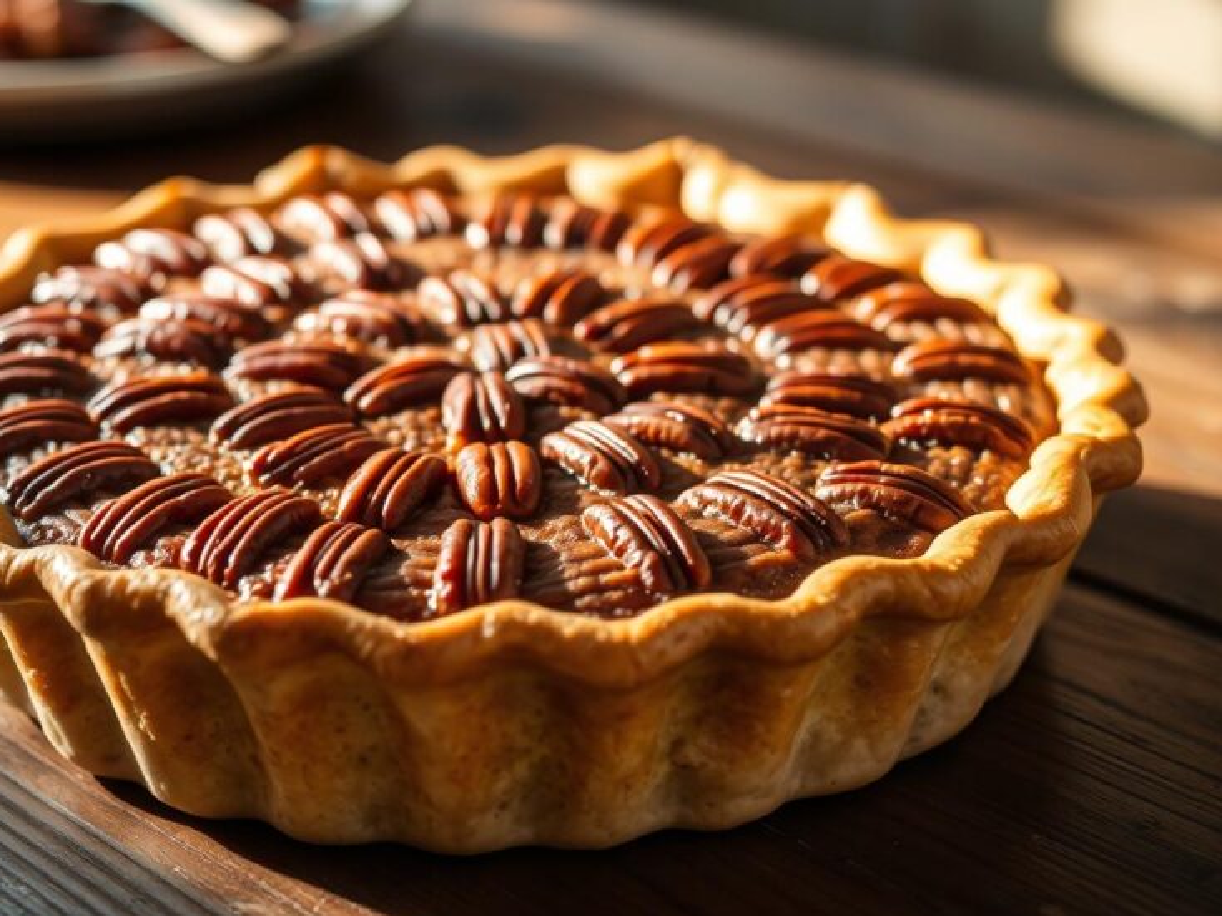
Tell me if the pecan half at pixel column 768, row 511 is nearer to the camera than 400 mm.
Nope
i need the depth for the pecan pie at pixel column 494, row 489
50.4 cm, roughly.
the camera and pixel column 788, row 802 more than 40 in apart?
Nope
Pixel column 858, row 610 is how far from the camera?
47.2 cm or so.
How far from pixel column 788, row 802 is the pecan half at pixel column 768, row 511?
I'd say 5.5 cm.
